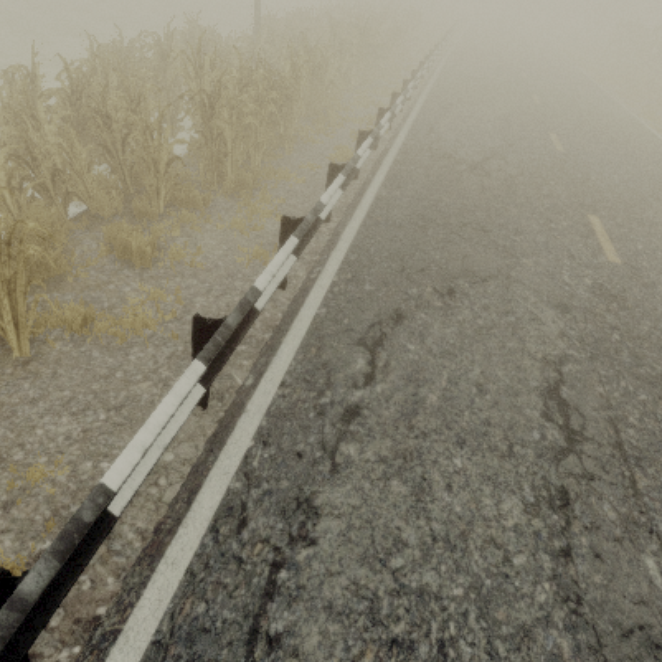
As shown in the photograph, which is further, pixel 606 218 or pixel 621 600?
pixel 606 218

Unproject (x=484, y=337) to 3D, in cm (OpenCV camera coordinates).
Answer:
(156, 3, 547)

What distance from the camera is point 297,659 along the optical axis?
3.00 metres

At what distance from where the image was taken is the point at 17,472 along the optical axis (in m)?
3.80

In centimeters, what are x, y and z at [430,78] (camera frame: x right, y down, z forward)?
(374, -958, 1877)

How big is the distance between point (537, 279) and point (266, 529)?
467 cm

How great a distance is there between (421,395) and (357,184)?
5401mm

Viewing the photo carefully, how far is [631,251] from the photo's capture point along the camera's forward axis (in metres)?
7.71

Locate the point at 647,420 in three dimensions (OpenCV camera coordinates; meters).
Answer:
(2.75, 0.73, 4.78)

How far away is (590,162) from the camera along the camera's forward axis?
1148 cm

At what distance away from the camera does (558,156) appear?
11541 mm

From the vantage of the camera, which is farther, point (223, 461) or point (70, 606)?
point (223, 461)

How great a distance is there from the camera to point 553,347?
5.47 metres

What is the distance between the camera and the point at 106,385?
457 cm

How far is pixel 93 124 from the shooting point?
286 inches

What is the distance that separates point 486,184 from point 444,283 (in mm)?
4013

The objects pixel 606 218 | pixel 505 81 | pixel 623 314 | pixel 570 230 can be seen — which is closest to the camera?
pixel 623 314

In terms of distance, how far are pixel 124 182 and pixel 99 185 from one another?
61cm

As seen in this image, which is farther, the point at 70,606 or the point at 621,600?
the point at 621,600

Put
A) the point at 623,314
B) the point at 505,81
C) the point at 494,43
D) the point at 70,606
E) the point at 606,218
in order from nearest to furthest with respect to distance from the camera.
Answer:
1. the point at 70,606
2. the point at 623,314
3. the point at 606,218
4. the point at 505,81
5. the point at 494,43

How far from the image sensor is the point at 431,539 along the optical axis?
363 centimetres
